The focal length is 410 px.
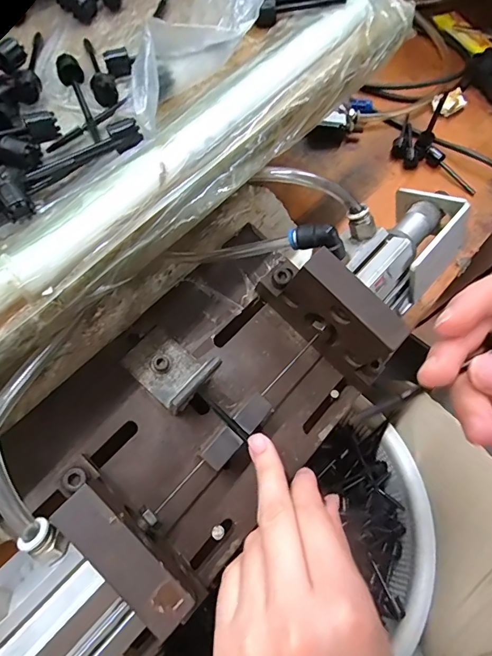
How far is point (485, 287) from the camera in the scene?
0.170 metres

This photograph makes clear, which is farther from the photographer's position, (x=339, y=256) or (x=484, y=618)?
(x=484, y=618)

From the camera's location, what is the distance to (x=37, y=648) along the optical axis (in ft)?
0.554

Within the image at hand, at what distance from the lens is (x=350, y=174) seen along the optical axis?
0.422 metres

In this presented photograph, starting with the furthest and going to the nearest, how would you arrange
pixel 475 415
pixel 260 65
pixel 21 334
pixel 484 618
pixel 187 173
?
pixel 484 618, pixel 260 65, pixel 187 173, pixel 21 334, pixel 475 415

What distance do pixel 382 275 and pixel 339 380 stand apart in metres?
0.083

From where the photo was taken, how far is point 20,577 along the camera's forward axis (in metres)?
0.183

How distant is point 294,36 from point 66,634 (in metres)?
0.349

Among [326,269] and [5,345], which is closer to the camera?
[5,345]

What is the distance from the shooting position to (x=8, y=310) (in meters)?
0.180

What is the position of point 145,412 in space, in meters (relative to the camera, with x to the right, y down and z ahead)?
(-0.064, 0.053, 0.261)

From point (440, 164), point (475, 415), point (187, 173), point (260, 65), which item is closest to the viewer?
point (475, 415)

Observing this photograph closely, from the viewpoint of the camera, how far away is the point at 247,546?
19.7cm

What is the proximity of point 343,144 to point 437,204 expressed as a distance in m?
0.180

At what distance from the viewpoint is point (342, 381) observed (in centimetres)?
29.4

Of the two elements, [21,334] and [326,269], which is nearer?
[21,334]

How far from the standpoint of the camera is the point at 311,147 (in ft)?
1.457

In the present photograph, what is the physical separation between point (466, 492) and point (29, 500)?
0.419m

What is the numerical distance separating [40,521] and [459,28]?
695 mm

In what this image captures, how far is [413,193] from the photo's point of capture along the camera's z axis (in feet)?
1.023

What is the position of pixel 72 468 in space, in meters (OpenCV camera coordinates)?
(-0.094, 0.076, 0.223)

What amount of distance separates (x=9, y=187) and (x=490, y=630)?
0.484m

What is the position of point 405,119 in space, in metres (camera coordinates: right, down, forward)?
(0.176, -0.230, 0.454)
